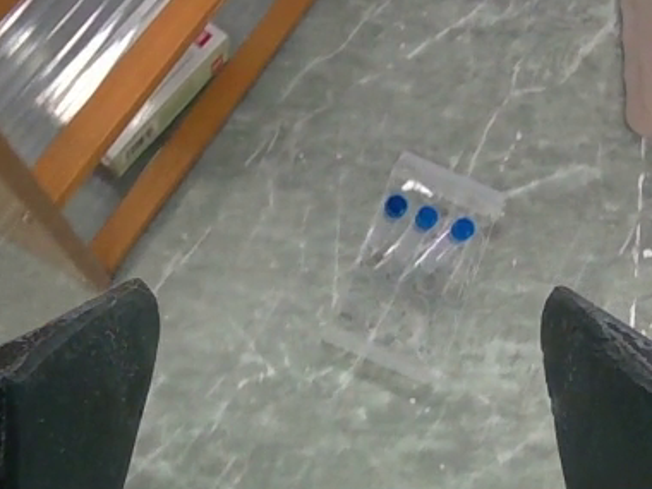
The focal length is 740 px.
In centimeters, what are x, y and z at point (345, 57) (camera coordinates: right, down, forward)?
(1.5, -13.9, 54.3)

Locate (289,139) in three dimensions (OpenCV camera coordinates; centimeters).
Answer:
(-2.5, -7.4, 52.2)

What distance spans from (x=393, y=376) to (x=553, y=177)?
19.1 cm

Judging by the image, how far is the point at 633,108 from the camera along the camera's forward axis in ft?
1.73

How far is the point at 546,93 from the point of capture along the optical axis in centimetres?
55.6

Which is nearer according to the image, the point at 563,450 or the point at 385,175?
the point at 563,450

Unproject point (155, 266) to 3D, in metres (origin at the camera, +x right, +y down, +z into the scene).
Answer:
(-0.109, 0.014, 0.488)

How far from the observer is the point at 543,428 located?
1.609 feet

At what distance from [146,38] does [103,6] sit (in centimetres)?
3.5

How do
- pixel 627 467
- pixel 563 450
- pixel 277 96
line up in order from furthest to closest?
pixel 277 96
pixel 563 450
pixel 627 467

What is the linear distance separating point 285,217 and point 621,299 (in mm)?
247

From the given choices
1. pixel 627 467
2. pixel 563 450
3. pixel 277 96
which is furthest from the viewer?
pixel 277 96

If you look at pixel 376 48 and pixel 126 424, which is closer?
pixel 126 424

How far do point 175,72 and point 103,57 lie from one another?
0.10m

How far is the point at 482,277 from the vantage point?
512 mm

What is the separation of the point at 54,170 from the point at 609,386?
0.29 meters

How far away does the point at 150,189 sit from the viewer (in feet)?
1.57

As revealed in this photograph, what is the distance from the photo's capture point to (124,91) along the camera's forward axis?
1.147ft

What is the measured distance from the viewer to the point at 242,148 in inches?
20.30

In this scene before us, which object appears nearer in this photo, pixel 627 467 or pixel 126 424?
pixel 627 467

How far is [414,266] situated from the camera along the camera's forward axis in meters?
0.51

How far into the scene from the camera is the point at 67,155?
0.34 metres

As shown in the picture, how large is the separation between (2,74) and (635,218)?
42.9 centimetres
